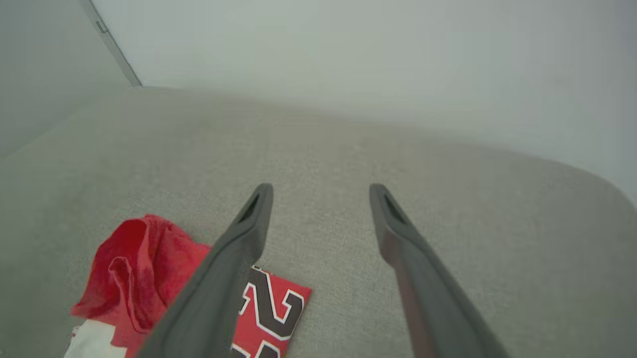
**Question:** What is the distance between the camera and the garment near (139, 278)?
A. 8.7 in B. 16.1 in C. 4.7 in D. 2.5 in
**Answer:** A

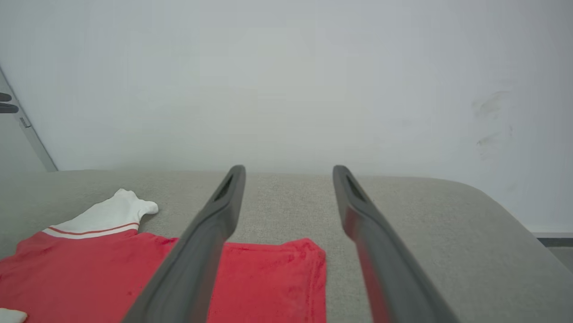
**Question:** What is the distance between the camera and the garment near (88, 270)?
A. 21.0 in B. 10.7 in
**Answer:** B

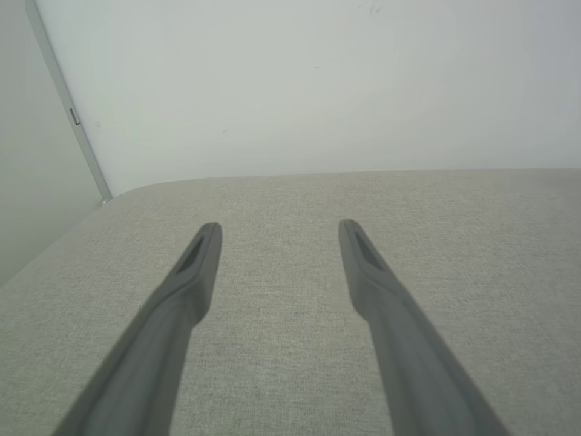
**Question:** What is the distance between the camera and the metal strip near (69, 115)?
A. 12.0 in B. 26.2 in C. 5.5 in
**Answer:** B

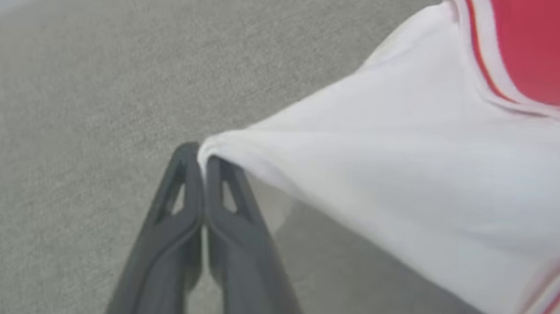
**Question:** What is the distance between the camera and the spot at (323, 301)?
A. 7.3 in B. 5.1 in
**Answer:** A

